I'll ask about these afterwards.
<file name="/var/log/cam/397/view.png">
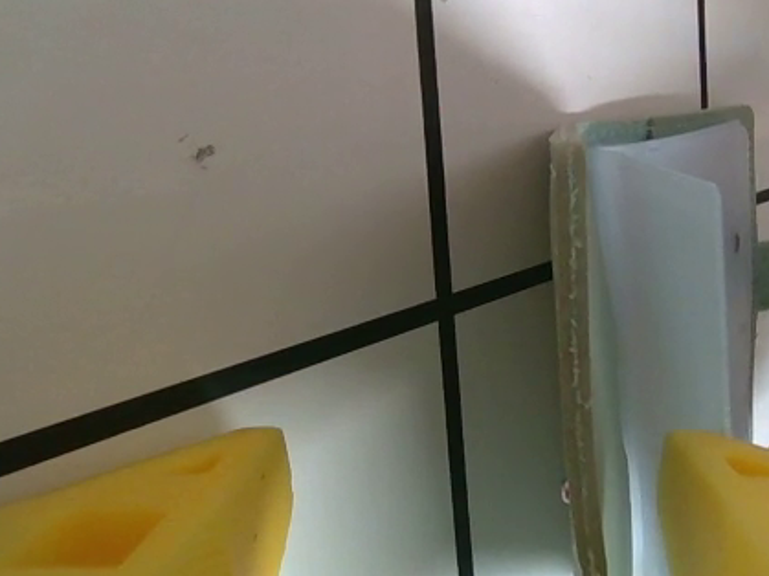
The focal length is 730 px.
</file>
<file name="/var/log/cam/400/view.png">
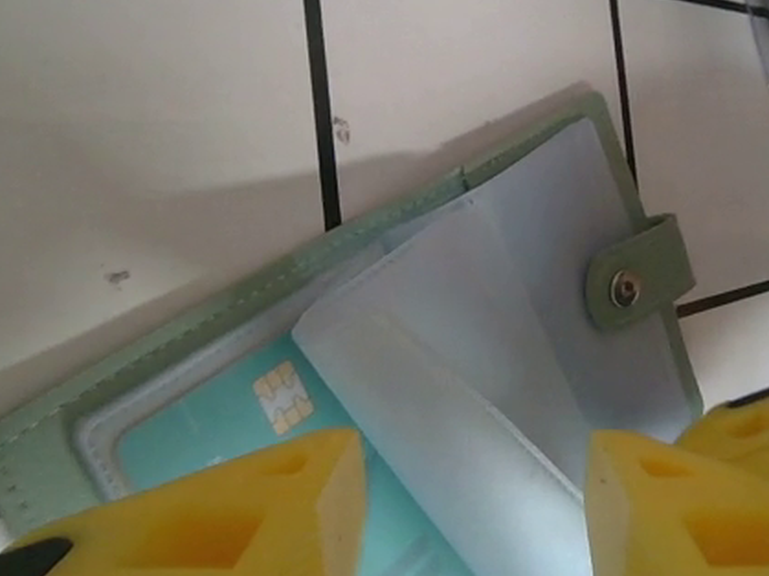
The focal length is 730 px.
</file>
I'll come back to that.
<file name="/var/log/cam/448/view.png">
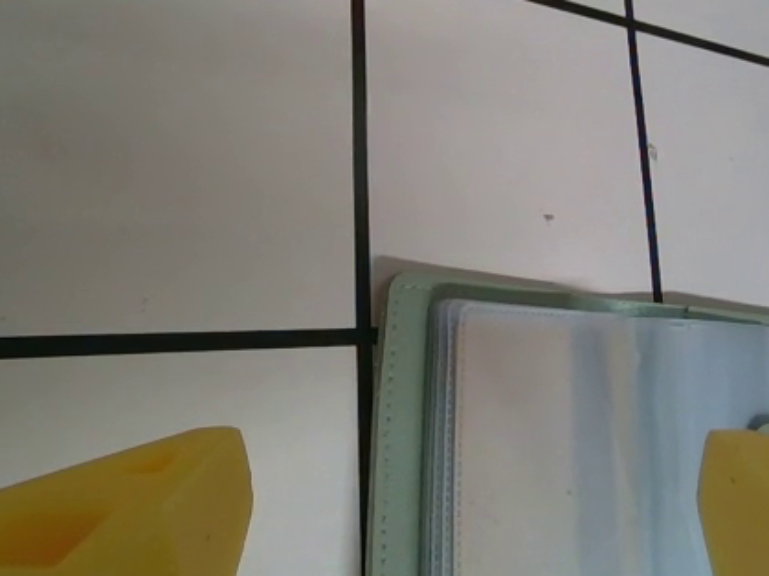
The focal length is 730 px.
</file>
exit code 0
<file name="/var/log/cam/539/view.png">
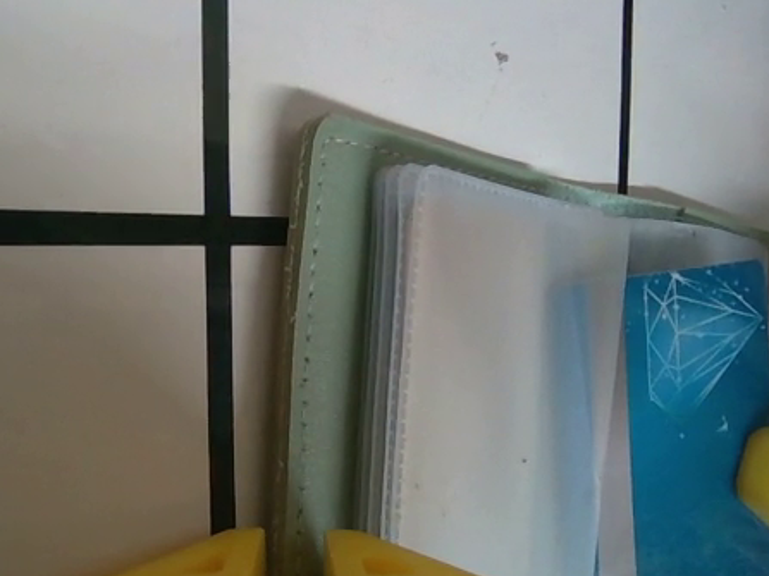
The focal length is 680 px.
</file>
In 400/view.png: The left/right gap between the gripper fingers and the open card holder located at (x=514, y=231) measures 1.0 cm to the right.
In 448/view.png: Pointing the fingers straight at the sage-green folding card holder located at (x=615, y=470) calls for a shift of 3.9 cm to the right and 8.0 cm down.
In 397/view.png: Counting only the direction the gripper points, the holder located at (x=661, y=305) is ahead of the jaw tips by 3.3 cm.
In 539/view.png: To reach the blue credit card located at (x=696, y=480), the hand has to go right.
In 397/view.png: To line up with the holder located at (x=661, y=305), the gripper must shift right.
